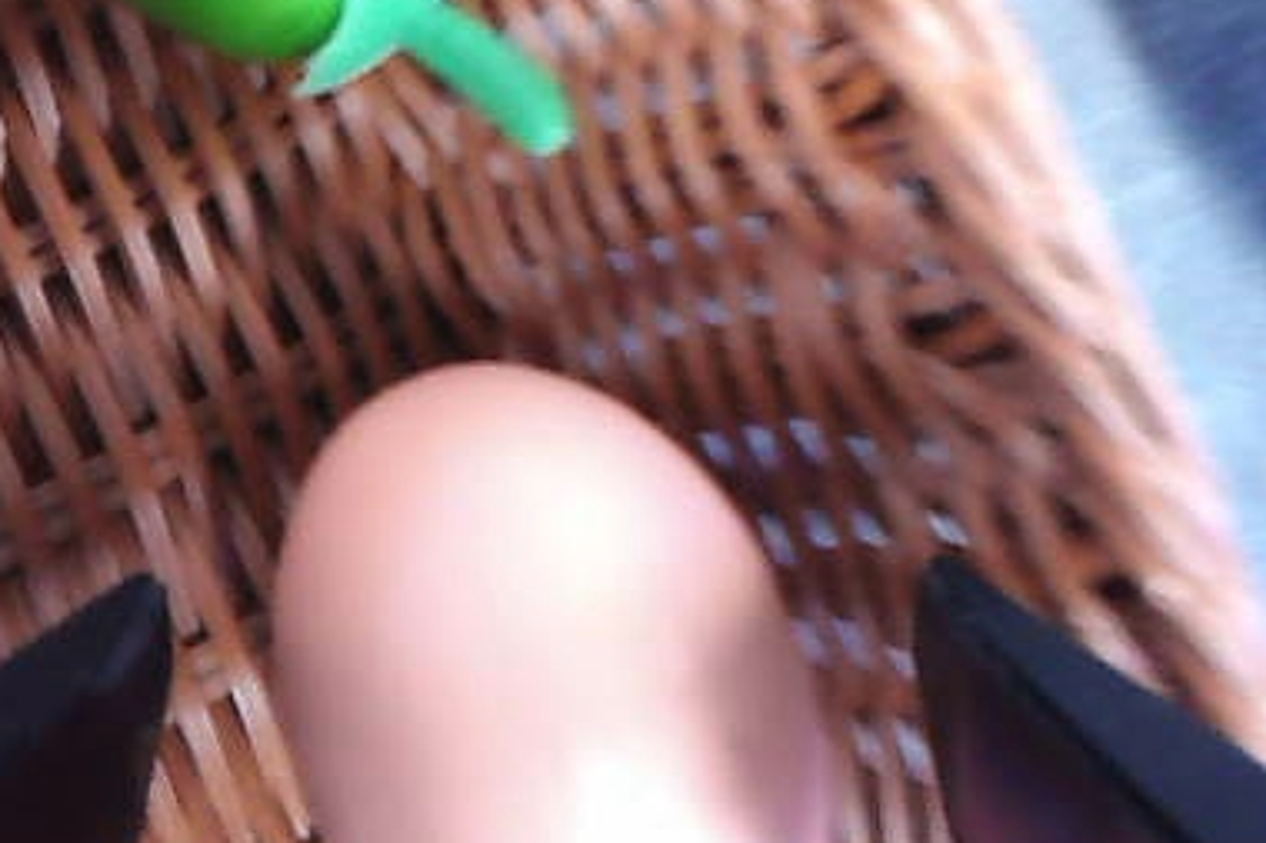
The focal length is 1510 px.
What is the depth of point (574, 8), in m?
0.136
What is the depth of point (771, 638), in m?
0.126
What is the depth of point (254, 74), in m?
0.152
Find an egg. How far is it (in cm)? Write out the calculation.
Pixel: (548, 694)
Endpoints: (312, 799), (791, 633)
Apparent size = √((791 − 312)² + (799 − 633)²) = 507 px
Real size ≈ 4.2 cm
Depth = focal length × real size / apparent size = 1510 × 4.2 / 507 = 12.5 cm
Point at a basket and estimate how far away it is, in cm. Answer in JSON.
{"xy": [8, 291], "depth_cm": 14.2}
